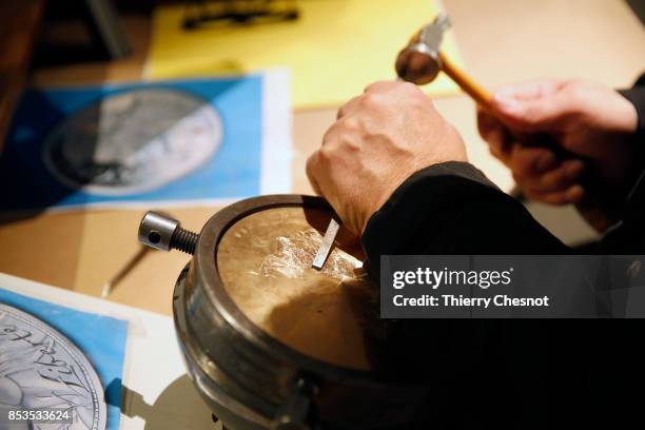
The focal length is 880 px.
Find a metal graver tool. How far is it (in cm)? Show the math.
Location: (326, 243)
Edge pixels: (316, 268), (335, 219)
Size in the image = sqrt((335 - 316)**2 + (268 - 219)**2) = 53 px
True size ~ 3.9 cm
Distance = focal length * true size / size in the image = 880 * 3.9 / 53 = 64.8 cm
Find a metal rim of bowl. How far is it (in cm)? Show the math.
Location: (232, 308)
Edge pixels: (217, 213), (333, 379)
Size in the image = sqrt((333 - 217)**2 + (379 - 213)**2) = 203 px
True size ~ 14.0 cm
Distance = focal length * true size / size in the image = 880 * 14.0 / 203 = 60.7 cm
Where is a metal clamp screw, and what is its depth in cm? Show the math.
Location: (165, 233)
Edge pixels: (140, 223), (196, 245)
Size in the image = sqrt((196 - 140)**2 + (245 - 223)**2) = 60 px
True size ~ 4.4 cm
Distance = focal length * true size / size in the image = 880 * 4.4 / 60 = 64.5 cm
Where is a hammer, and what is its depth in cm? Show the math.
Location: (435, 62)
Edge pixels: (410, 39), (614, 220)
Size in the image = sqrt((614 - 410)**2 + (220 - 39)**2) = 273 px
True size ~ 26.2 cm
Distance = focal length * true size / size in the image = 880 * 26.2 / 273 = 84.5 cm
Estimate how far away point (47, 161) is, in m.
0.986
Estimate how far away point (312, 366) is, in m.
0.574
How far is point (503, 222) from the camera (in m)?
0.622
